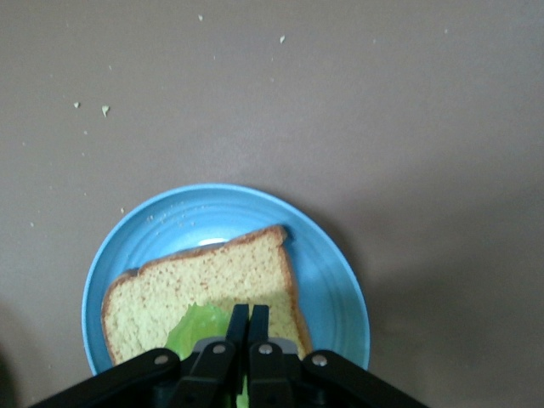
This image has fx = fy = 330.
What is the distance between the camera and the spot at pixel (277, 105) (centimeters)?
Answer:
About 23.1 cm from the camera.
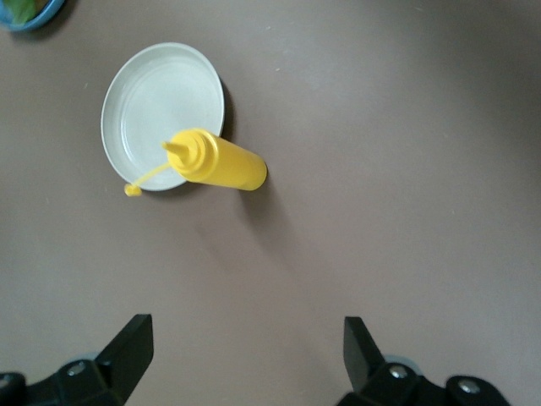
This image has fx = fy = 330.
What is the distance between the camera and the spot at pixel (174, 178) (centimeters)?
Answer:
About 42.0 cm from the camera.
